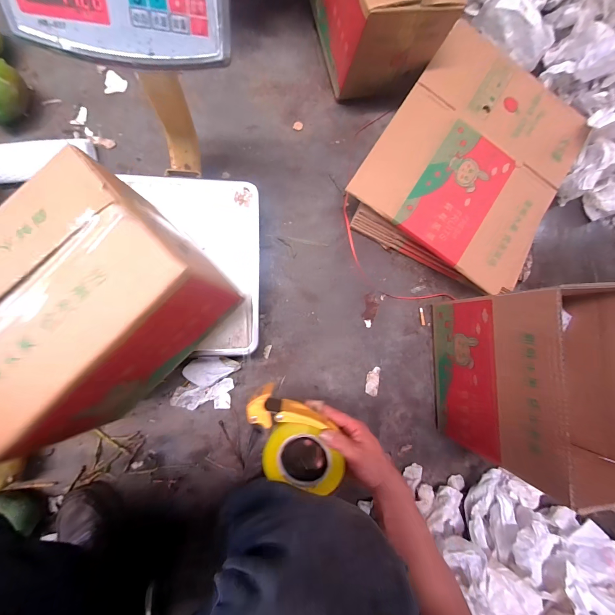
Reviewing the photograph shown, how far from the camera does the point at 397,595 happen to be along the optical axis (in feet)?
0.67

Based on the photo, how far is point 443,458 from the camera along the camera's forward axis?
0.72m

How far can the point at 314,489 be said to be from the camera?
44.2cm

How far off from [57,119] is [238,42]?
1.455 ft

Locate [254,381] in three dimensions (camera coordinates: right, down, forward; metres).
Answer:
(-0.116, 0.163, 0.646)

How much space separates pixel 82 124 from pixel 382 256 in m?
0.73

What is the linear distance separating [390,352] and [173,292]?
0.54 m

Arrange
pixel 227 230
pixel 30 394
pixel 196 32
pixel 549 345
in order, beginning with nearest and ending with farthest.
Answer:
1. pixel 30 394
2. pixel 196 32
3. pixel 549 345
4. pixel 227 230

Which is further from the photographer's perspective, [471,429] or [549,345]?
[471,429]

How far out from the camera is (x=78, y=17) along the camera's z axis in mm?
330

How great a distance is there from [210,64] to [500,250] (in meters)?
0.65

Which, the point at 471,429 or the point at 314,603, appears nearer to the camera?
the point at 314,603

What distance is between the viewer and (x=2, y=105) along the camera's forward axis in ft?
1.89

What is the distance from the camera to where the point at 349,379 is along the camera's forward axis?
26.88 inches

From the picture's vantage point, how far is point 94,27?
33.6 centimetres

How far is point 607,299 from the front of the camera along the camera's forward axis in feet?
1.79

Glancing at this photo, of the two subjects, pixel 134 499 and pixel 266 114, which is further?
pixel 266 114

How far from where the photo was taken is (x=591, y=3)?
716 millimetres

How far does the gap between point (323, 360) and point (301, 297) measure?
154mm

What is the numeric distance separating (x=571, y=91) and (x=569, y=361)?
2.292 ft

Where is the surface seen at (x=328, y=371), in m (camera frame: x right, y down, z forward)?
(0.049, 0.146, 0.674)

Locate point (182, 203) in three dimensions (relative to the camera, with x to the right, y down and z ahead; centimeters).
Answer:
(-23.8, -19.7, 55.7)

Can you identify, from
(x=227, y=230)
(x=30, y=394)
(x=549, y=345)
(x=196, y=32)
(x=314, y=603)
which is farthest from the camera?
(x=227, y=230)
